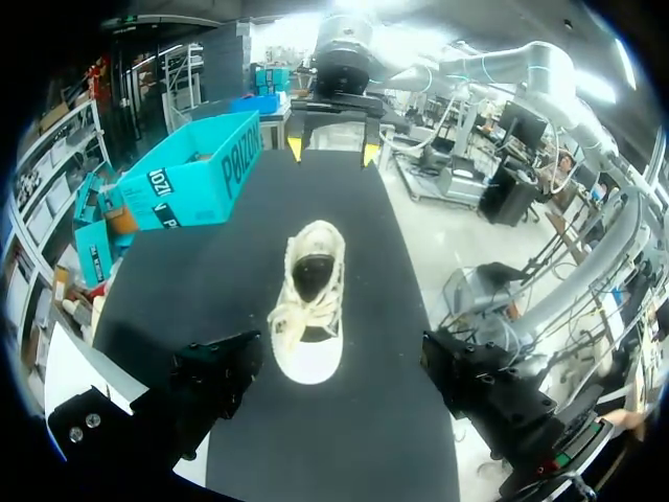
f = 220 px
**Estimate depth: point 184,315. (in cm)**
29.8 centimeters

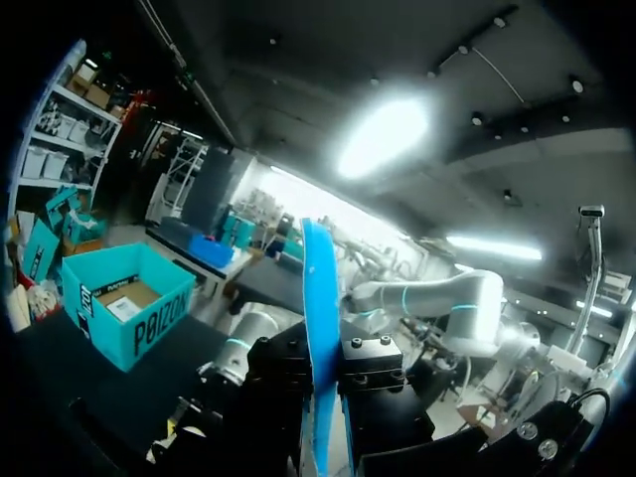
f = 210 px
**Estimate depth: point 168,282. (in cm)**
61.1 centimeters

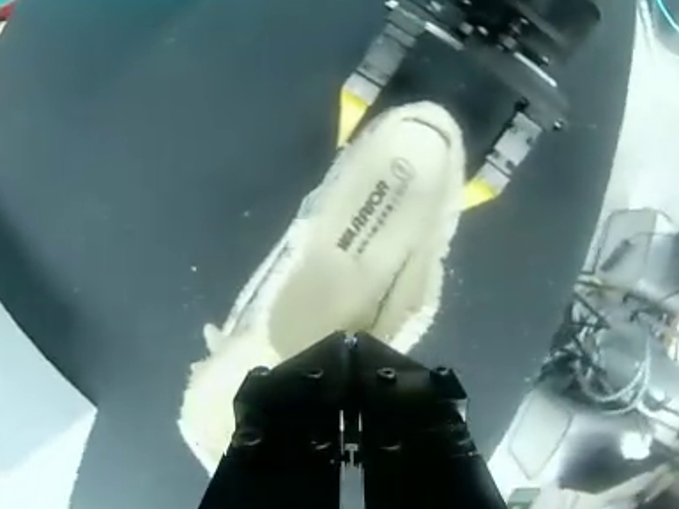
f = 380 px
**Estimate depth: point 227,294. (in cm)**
26.6 centimeters

